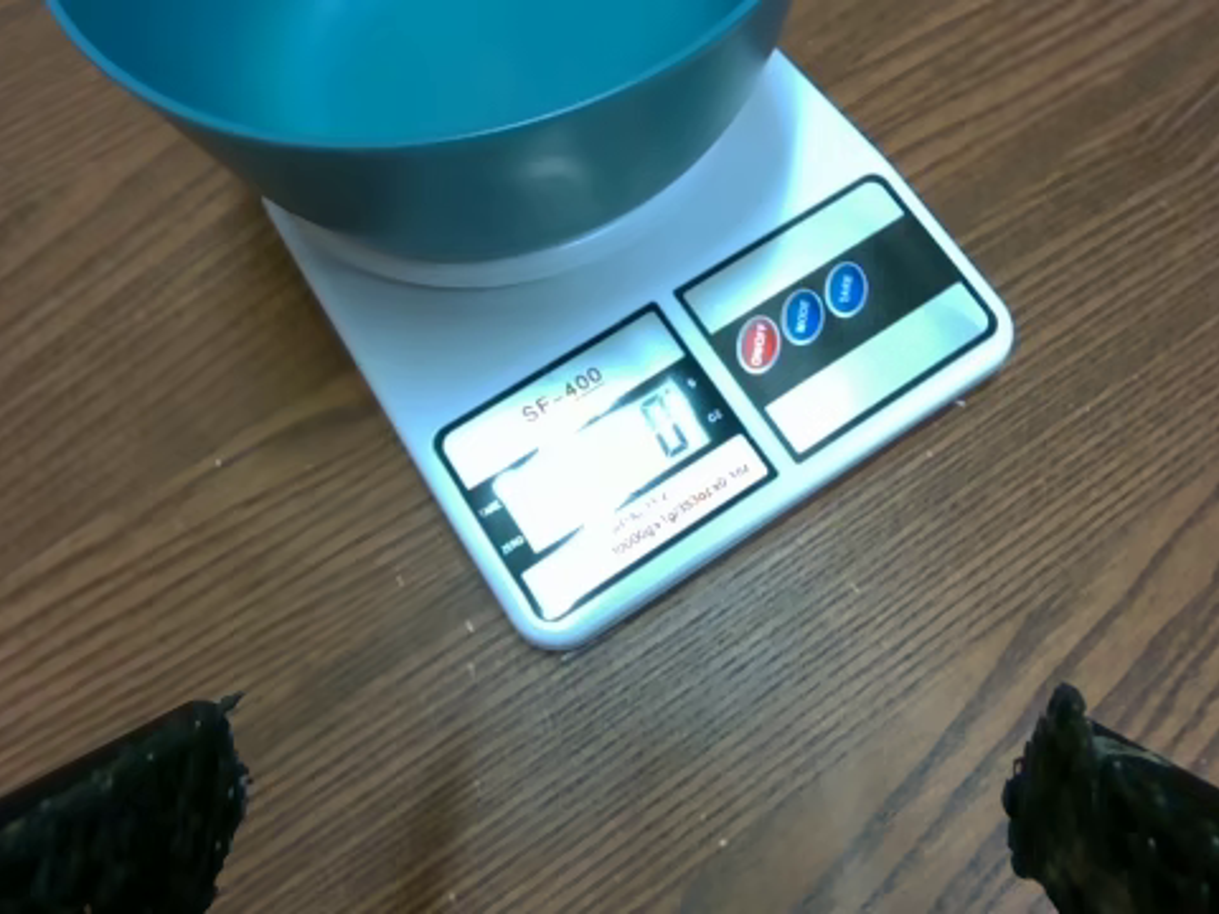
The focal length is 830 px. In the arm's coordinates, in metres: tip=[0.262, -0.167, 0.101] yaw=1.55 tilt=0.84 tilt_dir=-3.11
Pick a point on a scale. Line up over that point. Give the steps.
Scale: at (636, 379)
Going straight down, the gripper lands at: (660, 774)
Offset right in the image ≈ -0.006 m
Offset up in the image ≈ 0.094 m
Image right, in the arm's axes = (cos(yaw), sin(yaw)) = (cos(1.55), sin(1.55)) = (0.021, 1.000)
Image up, in the arm's axes = (-sin(yaw), cos(yaw)) = (-1.000, 0.021)
Move = offset right × image right + offset up × image up = -0.006 × (0.021, 1.000) + 0.094 × (-1.000, 0.021) = (-0.094, -0.004) m
Goal = tip + move = (0.262, -0.167) + (-0.094, -0.004) = (0.168, -0.171) m
Length of the move = √((-0.094)² + (-0.004)²) = 0.094 m
Lined up already (within 0.02 m)? 0.094 ≥ 0.02, so no
